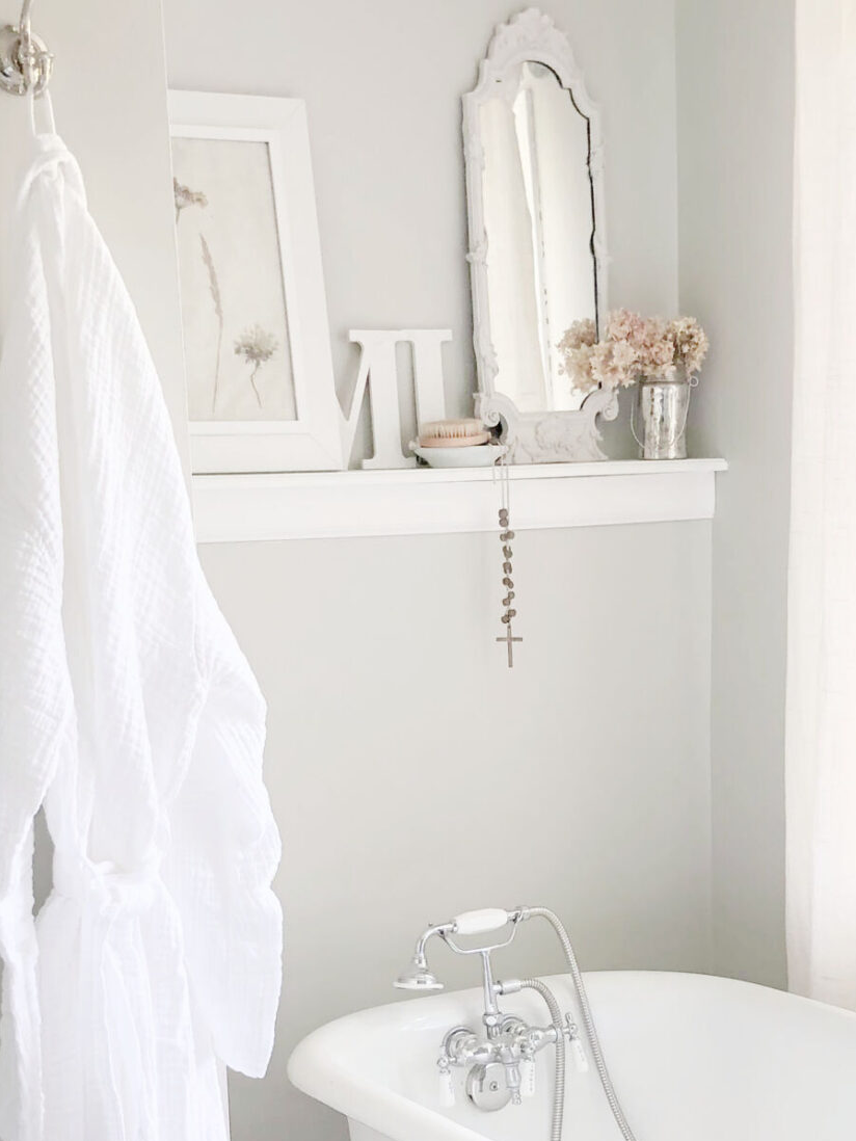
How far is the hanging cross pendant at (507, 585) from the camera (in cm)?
248.0
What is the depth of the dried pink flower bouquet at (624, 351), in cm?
253.9
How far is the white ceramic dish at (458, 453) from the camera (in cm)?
242.2
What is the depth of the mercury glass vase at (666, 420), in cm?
261.9
